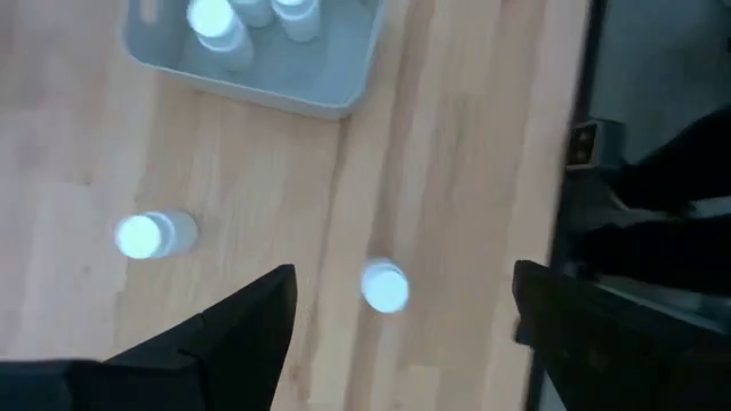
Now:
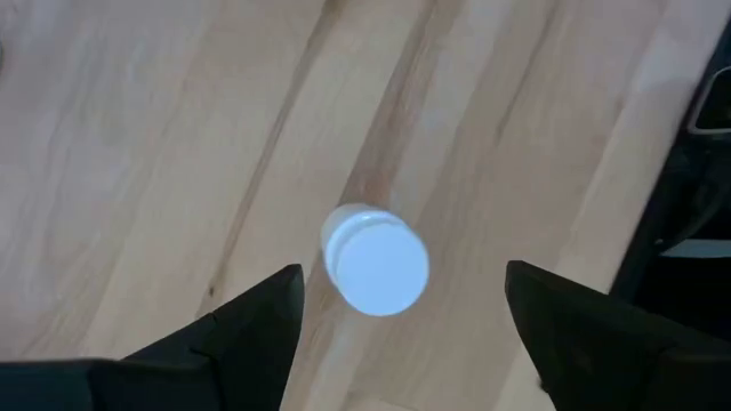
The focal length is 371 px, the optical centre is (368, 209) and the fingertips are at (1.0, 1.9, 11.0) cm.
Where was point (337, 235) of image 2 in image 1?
[366, 275]
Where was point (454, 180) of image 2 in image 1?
[427, 229]
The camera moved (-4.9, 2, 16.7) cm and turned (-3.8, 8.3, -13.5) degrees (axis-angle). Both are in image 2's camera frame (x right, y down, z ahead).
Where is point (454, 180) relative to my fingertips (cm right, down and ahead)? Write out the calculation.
Match in image 1: (427, 229)
Lens distortion: small
With the camera's turn undone = (427, 229) rotated by (3.8, -8.3, 13.5) degrees = (370, 211)
Parallax in x = 370 − 454 = -84 px
Pixels from centre = 370 − 368 = 2 px
Depth = (focal length × move right − pixels from centre × move ahead) ÷ parallax = (371 × (-4.9) − 2 × 16.7) ÷ (-84) = (-1817.9 − 33.4) ÷ (-84) = -1851.3 ÷ (-84) = 22.0 cm
Right of the camera = (x − centre x) × depth ÷ focal length = (454 − 368) × 22.0 ÷ 371 = 5.1 cm
Down from the camera = (y − centre y) × depth ÷ focal length = (180 − 209) × 22.0 ÷ 371 = -1.7 cm
From the fingertips = (right, down, depth) − fingertips = (5.1, -1.7, 22.0) − (1.0, 1.9, 11.0) = (4.1, -3.6, 11.0) cm
Between the fingers? no
